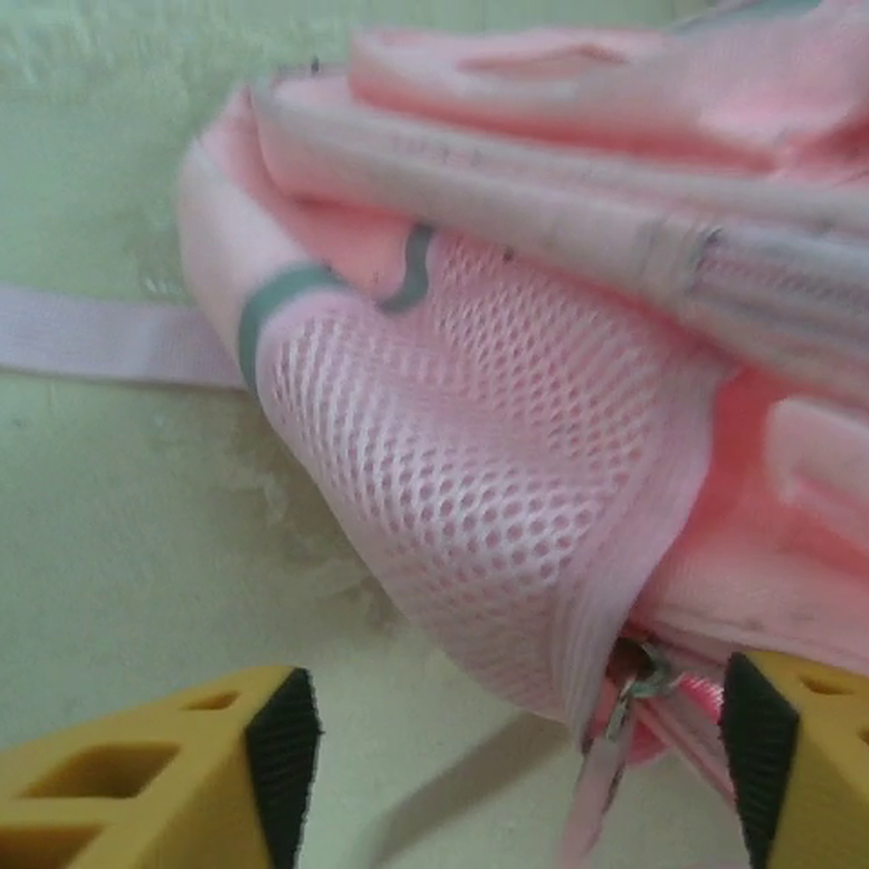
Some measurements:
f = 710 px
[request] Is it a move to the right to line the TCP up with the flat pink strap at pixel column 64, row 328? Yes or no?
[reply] no
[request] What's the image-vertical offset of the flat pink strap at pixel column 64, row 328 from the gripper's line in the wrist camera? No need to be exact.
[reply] On the wrist cam picture, the flat pink strap at pixel column 64, row 328 is away from where the fingers aim, vertically, by 1 centimetre up.
